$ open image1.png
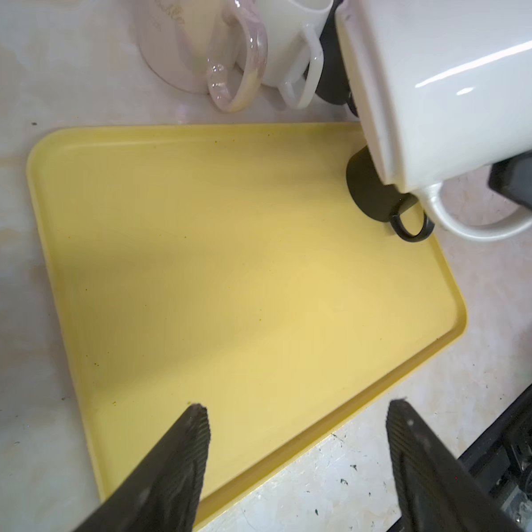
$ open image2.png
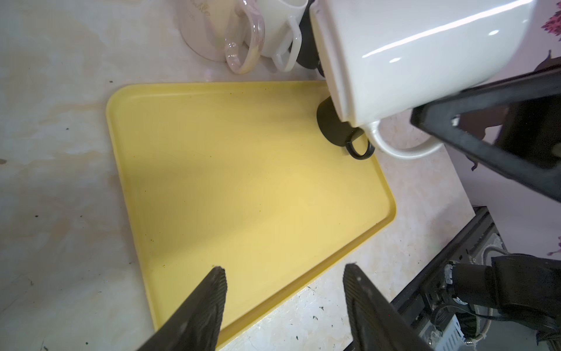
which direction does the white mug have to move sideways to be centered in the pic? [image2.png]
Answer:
left
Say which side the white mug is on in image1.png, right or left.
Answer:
right
